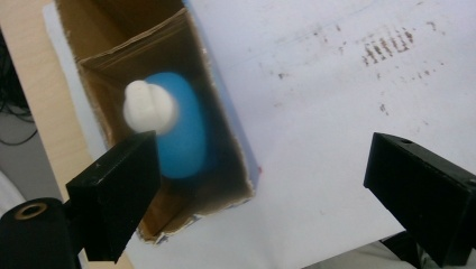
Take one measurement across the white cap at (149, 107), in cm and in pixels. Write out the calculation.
True span: about 3.1 cm
Edges: (123, 105), (176, 109)
Span in the image = sqrt((176 - 123)^2 + (109 - 105)^2) = 53 px
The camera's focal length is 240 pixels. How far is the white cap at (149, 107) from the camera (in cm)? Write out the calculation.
Depth = focal length * true span / span in the image = 240 * 3.1 / 53 = 14.0 cm
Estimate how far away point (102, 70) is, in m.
0.204
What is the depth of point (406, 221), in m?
0.078
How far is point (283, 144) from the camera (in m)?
0.333
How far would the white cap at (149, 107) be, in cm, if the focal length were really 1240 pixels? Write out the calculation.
Depth = focal length * true span / span in the image = 1240 * 3.1 / 53 = 72.5 cm
